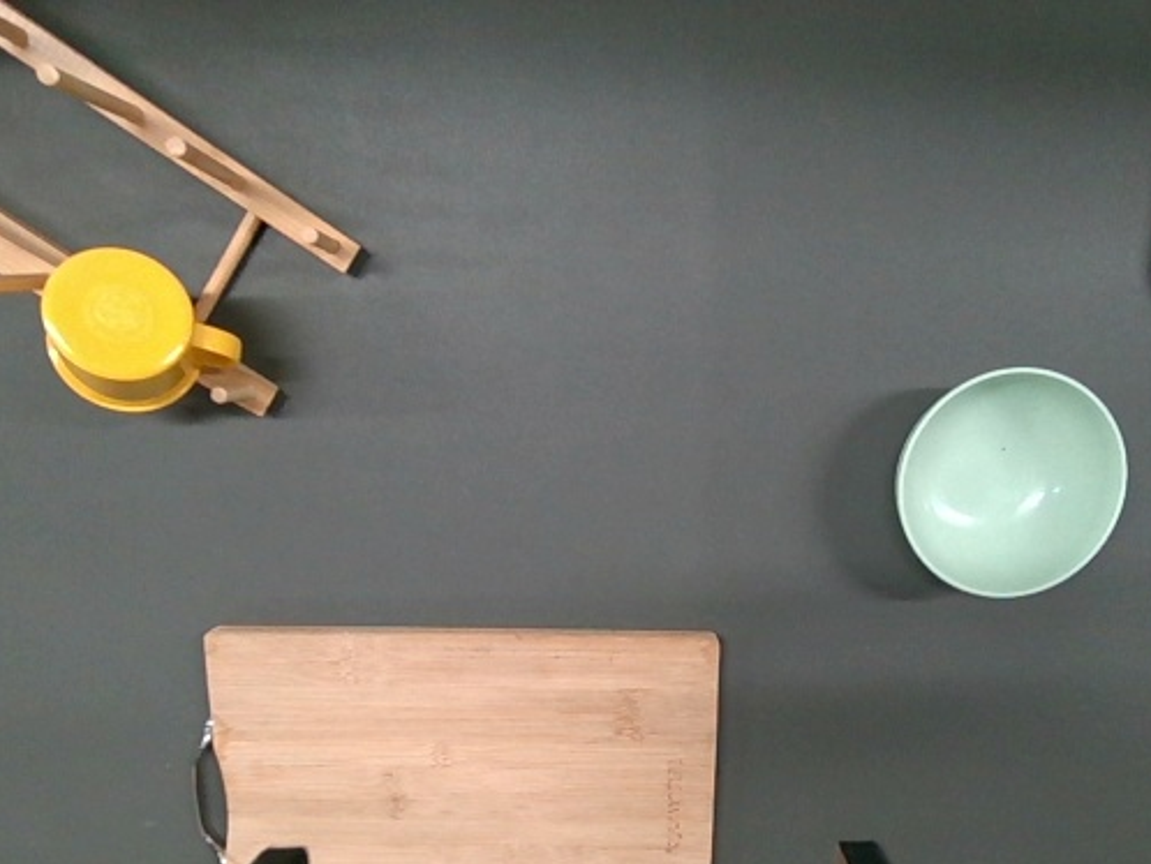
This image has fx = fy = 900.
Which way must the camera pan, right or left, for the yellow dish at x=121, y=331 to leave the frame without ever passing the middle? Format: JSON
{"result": "right"}
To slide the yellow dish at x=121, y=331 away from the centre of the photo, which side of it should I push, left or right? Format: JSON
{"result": "right"}
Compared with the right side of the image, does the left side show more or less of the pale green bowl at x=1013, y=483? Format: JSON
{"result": "less"}
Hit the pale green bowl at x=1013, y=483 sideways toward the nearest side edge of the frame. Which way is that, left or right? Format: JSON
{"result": "right"}
